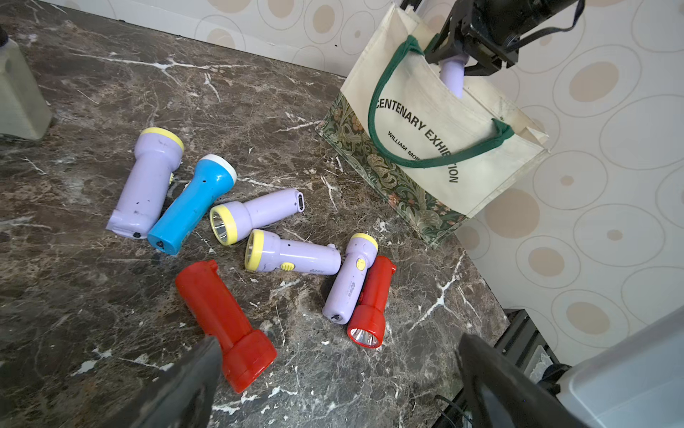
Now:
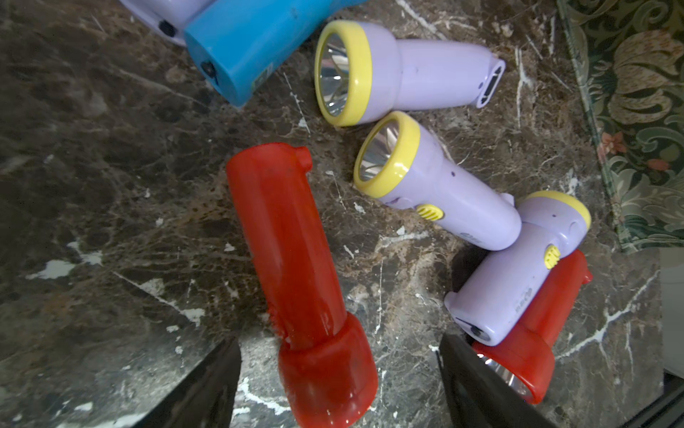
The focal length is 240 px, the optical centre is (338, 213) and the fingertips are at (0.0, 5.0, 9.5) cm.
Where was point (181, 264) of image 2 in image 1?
[156, 341]
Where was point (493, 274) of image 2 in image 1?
[336, 284]
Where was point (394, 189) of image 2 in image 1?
[260, 262]
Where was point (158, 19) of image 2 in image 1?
[132, 232]
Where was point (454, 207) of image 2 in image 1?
[296, 260]
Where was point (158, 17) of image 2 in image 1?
[132, 232]
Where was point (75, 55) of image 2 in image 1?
[90, 261]
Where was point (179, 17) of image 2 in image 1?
[144, 229]
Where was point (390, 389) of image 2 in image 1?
[304, 377]
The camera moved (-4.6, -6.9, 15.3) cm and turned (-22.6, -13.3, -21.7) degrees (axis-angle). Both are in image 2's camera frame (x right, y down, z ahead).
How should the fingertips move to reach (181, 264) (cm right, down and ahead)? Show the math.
In image 1: (156, 341)
Lens distortion: small, but non-square pixels can throw off triangulation
Depth ≈ 11.8 cm
Right of the camera ≈ -7.8 cm
Down from the camera ≈ 2.3 cm
From the fingertips = (right, down, depth) − fingertips = (-7.8, 2.3, 11.8) − (0.0, 5.0, 9.5) = (-7.8, -2.7, 2.3) cm
Between the fingers? no
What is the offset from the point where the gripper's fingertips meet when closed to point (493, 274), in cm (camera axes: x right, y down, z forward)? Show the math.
In image 1: (336, 284)
Lens distortion: small
With the camera's turn undone = (336, 284) rotated by (22.6, 13.3, 21.7) degrees = (383, 194)
Disparity in x = 383 − 493 = -110 px
Pixels from centre = 383 − 338 = 45 px
Depth = (focal length × move right − pixels from centre × move ahead) ÷ disparity = (240 × (-4.6) − 45 × 15.3) ÷ (-110) = (-1104 − 688.5) ÷ (-110) = -1792.5 ÷ (-110) = 16.3 cm
Right of the camera ≈ 10.6 cm
Down from the camera ≈ 3.9 cm
From the fingertips = (right, down, depth) − fingertips = (10.6, 3.9, 16.3) − (0.0, 5.0, 9.5) = (10.6, -1.1, 6.8) cm
Between the fingers? no
